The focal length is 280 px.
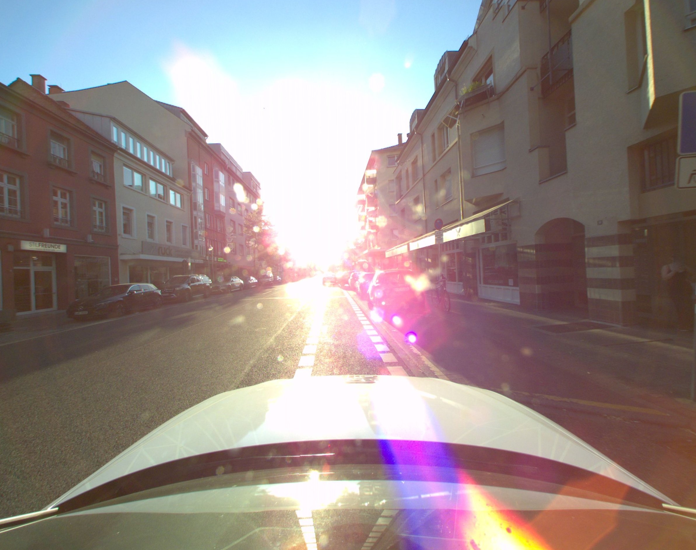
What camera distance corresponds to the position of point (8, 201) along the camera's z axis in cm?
1237

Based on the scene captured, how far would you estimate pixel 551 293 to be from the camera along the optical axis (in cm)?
894

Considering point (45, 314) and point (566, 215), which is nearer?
point (566, 215)

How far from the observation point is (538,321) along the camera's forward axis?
729 centimetres

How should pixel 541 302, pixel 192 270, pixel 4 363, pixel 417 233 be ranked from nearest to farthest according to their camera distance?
pixel 4 363
pixel 541 302
pixel 417 233
pixel 192 270

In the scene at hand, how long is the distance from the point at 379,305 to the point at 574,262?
20.9 ft

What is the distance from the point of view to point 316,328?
786 cm

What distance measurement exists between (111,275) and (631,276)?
24409mm

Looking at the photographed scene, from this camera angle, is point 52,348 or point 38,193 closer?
point 52,348

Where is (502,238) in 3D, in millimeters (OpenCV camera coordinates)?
(6691, -1559, 12129)

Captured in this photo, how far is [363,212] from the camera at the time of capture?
47863 mm

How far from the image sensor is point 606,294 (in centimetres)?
648

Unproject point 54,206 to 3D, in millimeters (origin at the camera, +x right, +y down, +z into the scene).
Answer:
(-14719, -3397, 14272)

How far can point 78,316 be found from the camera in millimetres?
11703

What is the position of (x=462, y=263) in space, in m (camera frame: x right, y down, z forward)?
(5.31, -0.56, 13.05)

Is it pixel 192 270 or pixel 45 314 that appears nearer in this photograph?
pixel 45 314

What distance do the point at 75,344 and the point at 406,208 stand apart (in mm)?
20805

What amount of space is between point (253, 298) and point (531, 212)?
15.3 meters

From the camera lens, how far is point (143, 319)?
11067mm

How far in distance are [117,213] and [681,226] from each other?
25553mm

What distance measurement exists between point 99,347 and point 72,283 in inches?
493

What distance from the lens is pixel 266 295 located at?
19975mm

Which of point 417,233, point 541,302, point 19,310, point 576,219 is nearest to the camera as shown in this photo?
point 576,219
